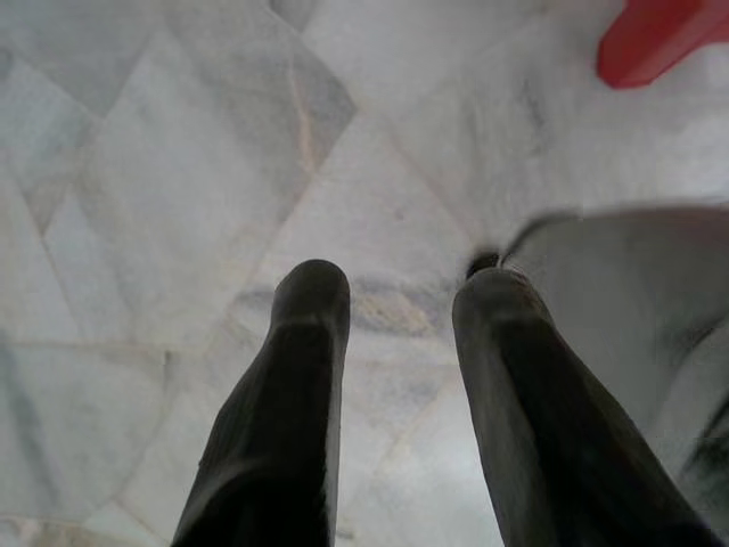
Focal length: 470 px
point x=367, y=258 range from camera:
64.2 centimeters.
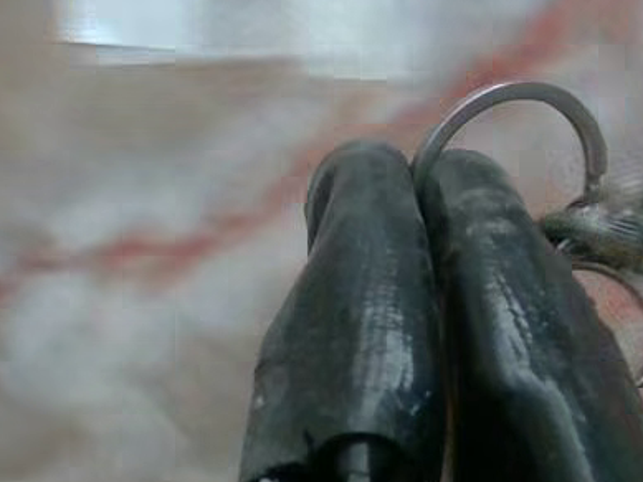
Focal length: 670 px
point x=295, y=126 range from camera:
20.3 centimeters.
